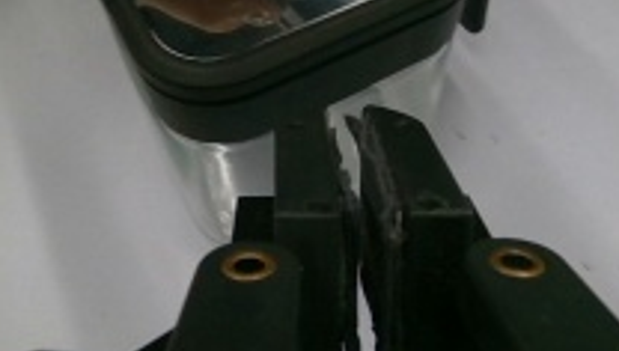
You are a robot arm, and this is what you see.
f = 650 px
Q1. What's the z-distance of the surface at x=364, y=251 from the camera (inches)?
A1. about 3 in

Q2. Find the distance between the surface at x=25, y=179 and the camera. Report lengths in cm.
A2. about 20 cm

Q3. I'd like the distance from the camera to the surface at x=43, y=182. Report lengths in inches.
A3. about 8 in

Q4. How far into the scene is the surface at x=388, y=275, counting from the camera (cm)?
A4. about 8 cm

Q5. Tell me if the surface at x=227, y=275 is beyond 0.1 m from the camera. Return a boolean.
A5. false

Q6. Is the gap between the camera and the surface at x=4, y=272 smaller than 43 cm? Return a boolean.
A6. true

